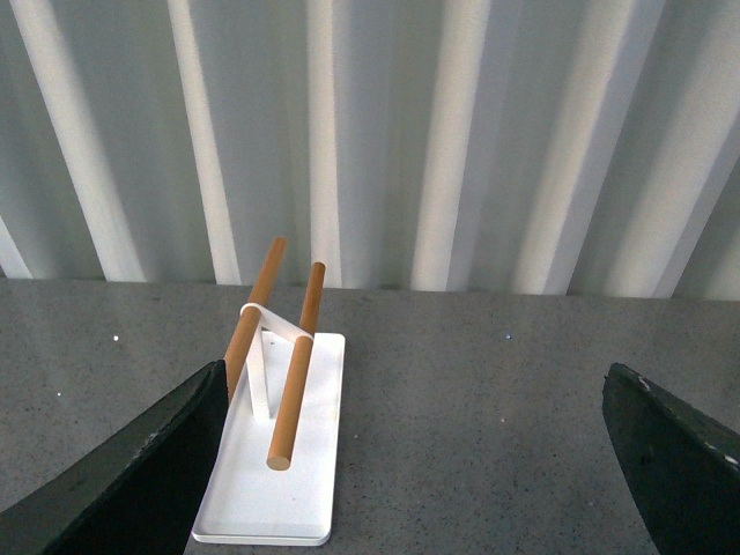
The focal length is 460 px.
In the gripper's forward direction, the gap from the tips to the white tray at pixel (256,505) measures 156mm.
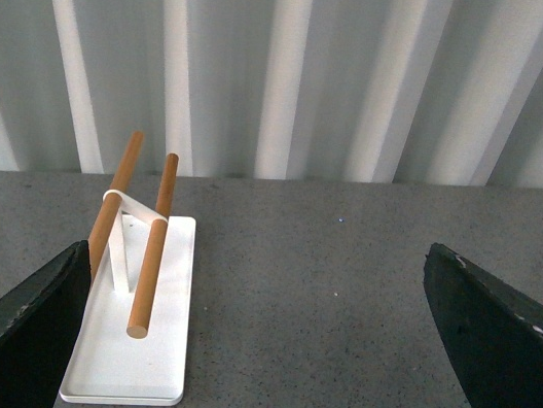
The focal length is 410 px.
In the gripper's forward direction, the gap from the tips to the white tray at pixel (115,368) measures 158mm.
